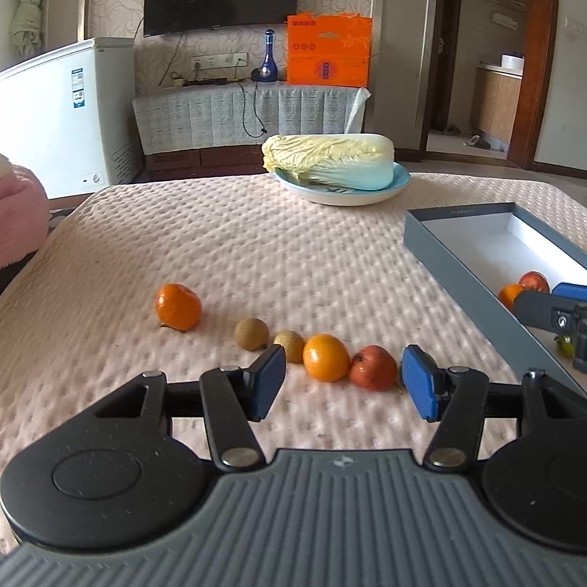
> Does the orange at (326, 356) measure more than 7 cm in width?
No
> In the wrist camera's frame, what's the left/right, up/down and forward/back translation from the orange at (326, 356) to the green fruit at (250, 335)? (Unit: centimeters)
Left by 5.7 cm; up by 1.0 cm; forward by 2.0 cm
